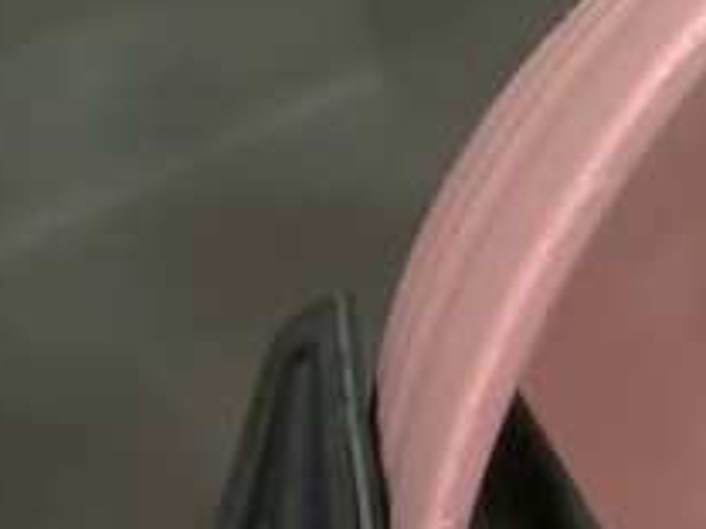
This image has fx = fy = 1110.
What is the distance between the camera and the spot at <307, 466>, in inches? 3.4in.
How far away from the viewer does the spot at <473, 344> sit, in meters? 0.079m.
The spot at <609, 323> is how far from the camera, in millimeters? 133mm.
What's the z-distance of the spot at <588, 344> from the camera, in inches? 5.2in.
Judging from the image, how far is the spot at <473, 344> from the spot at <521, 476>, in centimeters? 1.5cm.
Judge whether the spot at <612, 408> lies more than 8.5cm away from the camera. Yes.
